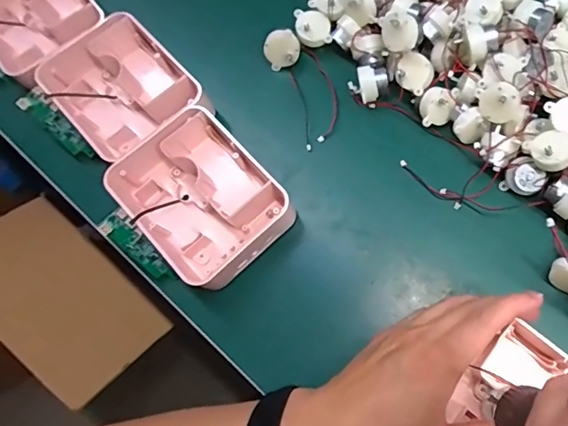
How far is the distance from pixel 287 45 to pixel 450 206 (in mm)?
209

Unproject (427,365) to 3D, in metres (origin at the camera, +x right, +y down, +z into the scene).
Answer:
(0.088, 0.092, 0.277)

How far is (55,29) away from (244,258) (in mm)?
290

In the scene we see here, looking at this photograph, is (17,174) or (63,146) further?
(17,174)

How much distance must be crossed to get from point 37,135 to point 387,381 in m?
0.364

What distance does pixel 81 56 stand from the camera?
467 mm

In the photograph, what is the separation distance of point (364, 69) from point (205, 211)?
18.4cm

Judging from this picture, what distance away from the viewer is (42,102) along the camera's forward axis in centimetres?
43.7

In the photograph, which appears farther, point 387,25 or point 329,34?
point 329,34

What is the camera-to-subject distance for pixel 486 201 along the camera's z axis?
37.0cm

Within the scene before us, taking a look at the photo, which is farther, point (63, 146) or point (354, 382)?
point (63, 146)

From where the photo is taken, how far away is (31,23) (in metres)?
0.510

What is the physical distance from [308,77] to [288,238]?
0.510 ft

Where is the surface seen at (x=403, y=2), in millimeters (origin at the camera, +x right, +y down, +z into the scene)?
(107, -190, 390)

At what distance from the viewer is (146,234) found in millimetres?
389

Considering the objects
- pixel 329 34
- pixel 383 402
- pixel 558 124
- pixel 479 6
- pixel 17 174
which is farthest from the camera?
pixel 17 174

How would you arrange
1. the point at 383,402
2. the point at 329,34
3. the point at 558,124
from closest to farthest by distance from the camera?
the point at 383,402, the point at 558,124, the point at 329,34

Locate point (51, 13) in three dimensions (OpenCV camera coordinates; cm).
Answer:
(-22.1, -19.8, 49.8)

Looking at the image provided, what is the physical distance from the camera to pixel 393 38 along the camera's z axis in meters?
0.375

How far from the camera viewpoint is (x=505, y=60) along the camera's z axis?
351 millimetres

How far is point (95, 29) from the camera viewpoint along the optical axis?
450mm

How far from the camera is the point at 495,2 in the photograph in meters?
0.360

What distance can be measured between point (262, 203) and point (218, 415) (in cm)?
15.6
